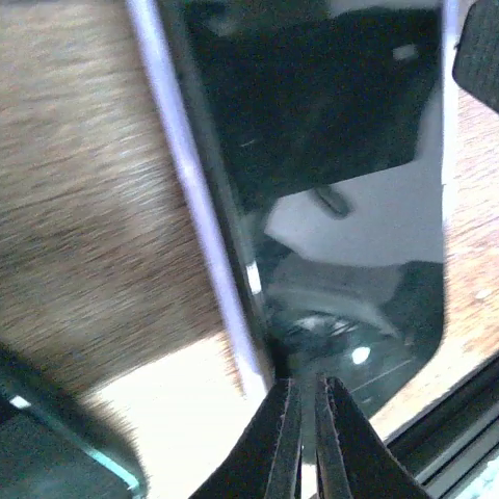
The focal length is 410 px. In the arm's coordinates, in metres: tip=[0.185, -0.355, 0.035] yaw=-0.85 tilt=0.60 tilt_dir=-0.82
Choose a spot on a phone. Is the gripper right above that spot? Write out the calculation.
Phone: at (309, 109)
Where the gripper would land: (257, 347)
Offset right in the image ≈ 0.016 m
Offset up in the image ≈ 0.063 m
Image right, in the arm's axes = (cos(yaw), sin(yaw)) = (cos(-0.85), sin(-0.85)) = (0.660, -0.751)
Image up, in the arm's axes = (-sin(yaw), cos(yaw)) = (0.751, 0.660)
Move = offset right × image right + offset up × image up = 0.016 × (0.660, -0.751) + 0.063 × (0.751, 0.660) = (0.058, 0.030) m
Target = tip + move = (0.185, -0.355) + (0.058, 0.030) = (0.243, -0.325) m
Length of the move = √(0.058² + 0.030²) = 0.065 m
Lined up (within 0.02 m)? 0.065 ≥ 0.02, so no
